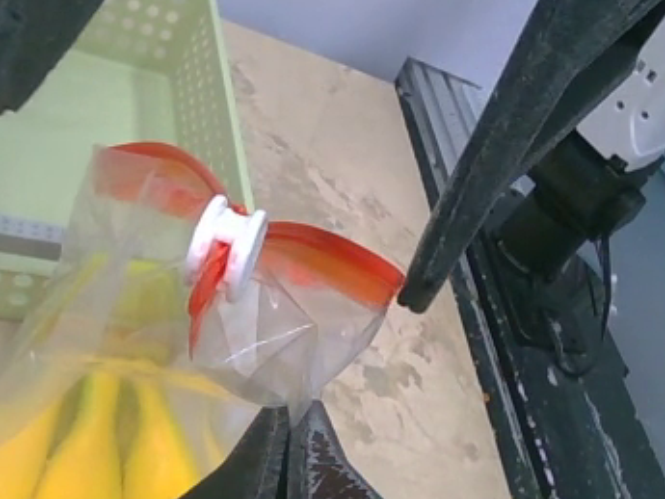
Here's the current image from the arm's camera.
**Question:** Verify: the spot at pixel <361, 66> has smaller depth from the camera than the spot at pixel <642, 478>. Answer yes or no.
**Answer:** No

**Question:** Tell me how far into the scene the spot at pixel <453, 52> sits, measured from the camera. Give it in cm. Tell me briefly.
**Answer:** Around 85.2 cm.

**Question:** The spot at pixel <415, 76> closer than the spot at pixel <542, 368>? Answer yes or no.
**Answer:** No

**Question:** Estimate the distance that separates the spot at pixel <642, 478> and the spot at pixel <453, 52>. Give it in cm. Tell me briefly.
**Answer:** Straight line: 50.9 cm.

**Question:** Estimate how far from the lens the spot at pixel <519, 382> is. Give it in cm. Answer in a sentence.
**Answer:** I'd estimate 55.0 cm.

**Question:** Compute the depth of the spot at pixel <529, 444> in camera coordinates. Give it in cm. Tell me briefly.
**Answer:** 51.3 cm, roughly.

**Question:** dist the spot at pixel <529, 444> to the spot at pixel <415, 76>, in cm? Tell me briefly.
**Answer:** About 46.1 cm.

